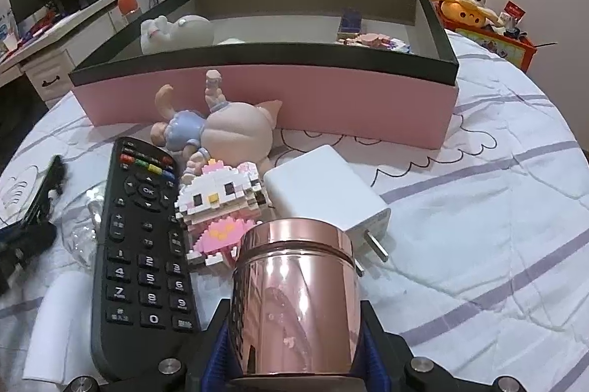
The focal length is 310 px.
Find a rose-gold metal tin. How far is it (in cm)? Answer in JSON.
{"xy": [297, 299], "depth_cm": 9.0}
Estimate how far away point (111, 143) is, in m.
0.201
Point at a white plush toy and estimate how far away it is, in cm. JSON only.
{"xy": [177, 33], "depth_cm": 21.4}
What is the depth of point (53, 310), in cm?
8.8
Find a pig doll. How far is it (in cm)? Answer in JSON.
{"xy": [225, 130], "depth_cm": 15.1}
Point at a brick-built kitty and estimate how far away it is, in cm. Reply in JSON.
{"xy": [225, 202], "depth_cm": 13.2}
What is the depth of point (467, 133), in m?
0.173
